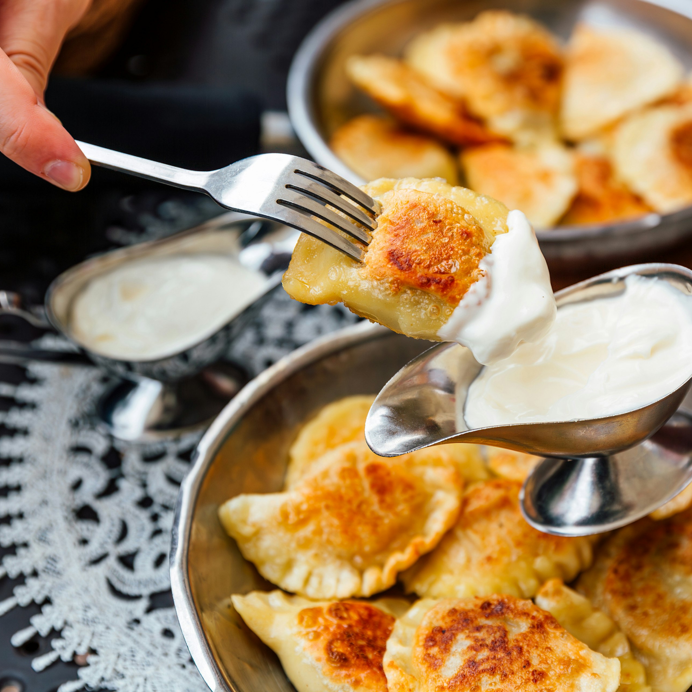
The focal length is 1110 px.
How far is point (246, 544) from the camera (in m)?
0.410
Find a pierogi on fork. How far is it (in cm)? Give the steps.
Pixel: (435, 270)
Edge pixels: (294, 251), (550, 284)
Size in pixels = √((550 − 294)² + (284 − 251)²) = 258 px
Physical size ≈ 8.1 cm
Depth = focal length × physical size / size in pixels = 1110 × 8.1 / 258 = 34.8 cm
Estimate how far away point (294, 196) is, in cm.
34.2
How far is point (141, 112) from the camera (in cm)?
56.9
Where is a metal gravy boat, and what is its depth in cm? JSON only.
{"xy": [574, 449], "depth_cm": 37.9}
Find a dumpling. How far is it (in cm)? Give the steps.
Pixel: (348, 521)
Edge pixels: (240, 550), (461, 488)
Size in pixels = √((461 − 240)² + (550 − 488)²) = 230 px
Physical size ≈ 8.5 cm
Depth = focal length × physical size / size in pixels = 1110 × 8.5 / 230 = 41.0 cm
